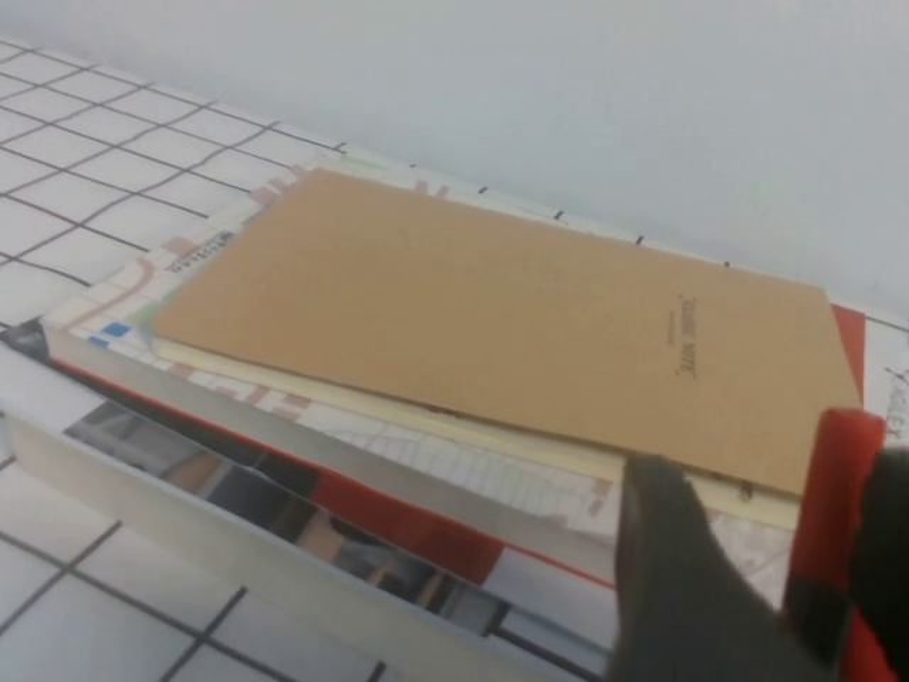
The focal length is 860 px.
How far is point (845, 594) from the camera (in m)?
0.131
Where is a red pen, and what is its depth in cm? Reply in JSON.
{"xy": [840, 496], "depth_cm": 12.9}
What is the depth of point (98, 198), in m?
0.418
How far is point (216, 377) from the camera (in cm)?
24.4
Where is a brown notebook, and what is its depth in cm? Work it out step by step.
Position in the image: (483, 313)
Edge pixels: (227, 247), (853, 407)
Span in pixels = √((853 − 227)² + (407 − 247)²) = 646 px
Physical span ≈ 20.9 cm
Distance from the camera = focal length × physical span ÷ span in pixels = 860 × 20.9 ÷ 646 = 27.8 cm
